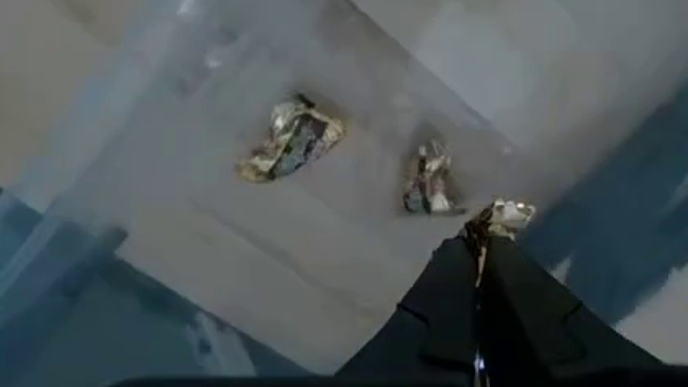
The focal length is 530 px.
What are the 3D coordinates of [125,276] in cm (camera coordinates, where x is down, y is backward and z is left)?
(4.6, -32.3, 12.2)

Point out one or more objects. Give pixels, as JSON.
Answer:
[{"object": "clear bin", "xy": [382, 17]}, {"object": "gold foil candy", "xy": [503, 215]}]

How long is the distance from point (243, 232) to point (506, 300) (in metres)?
0.240

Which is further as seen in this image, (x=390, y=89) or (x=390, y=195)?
(x=390, y=195)

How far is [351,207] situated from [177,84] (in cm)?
10.6

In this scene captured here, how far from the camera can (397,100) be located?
26.0 centimetres

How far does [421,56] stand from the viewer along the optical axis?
24.8 cm

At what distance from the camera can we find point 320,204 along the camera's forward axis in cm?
29.1

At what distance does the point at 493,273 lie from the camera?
0.277 ft

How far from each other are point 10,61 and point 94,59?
0.039m

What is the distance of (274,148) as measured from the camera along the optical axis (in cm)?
26.8

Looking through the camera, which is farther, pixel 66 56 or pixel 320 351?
pixel 320 351

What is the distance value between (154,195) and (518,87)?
0.197m

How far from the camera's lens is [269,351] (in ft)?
1.121

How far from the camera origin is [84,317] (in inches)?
13.37

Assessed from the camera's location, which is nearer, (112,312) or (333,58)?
(333,58)

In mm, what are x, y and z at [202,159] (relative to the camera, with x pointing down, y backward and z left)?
(-18, -284, 71)

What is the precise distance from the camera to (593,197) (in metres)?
0.275
